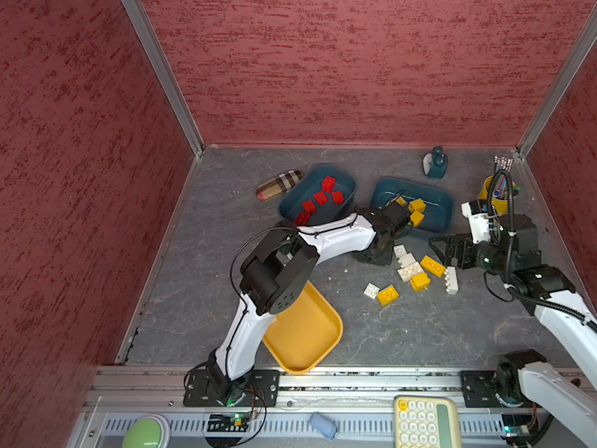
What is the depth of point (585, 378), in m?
0.487
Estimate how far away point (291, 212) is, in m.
1.052
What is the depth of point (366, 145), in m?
1.285
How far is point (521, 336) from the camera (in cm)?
83.6
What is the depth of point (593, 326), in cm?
49.6
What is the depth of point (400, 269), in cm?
93.3
